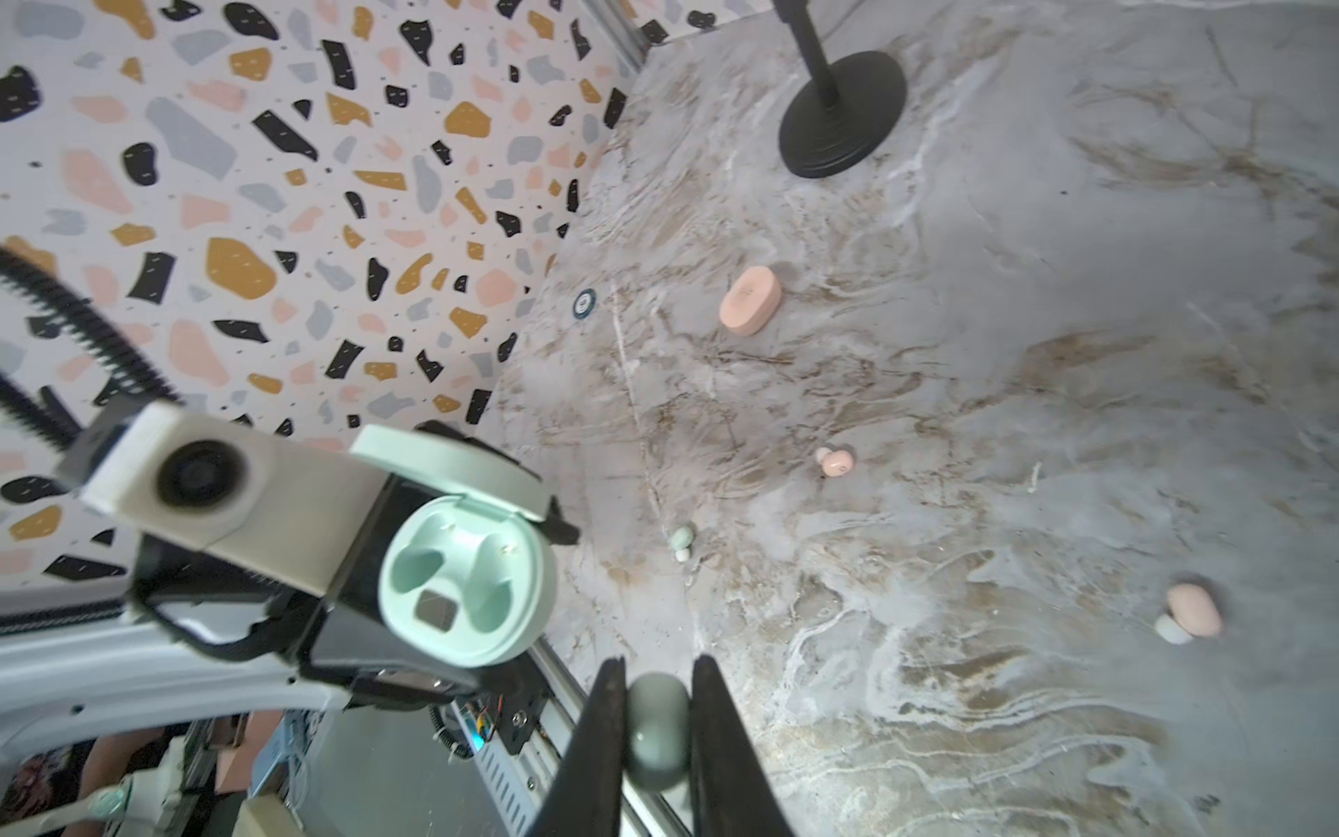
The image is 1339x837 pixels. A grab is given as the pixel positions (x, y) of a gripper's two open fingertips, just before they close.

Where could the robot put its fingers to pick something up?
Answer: [[733, 341], [783, 276]]

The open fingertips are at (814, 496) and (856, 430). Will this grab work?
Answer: Yes

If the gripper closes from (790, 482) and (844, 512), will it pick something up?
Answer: No

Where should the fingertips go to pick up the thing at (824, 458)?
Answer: [[829, 493], [841, 438]]

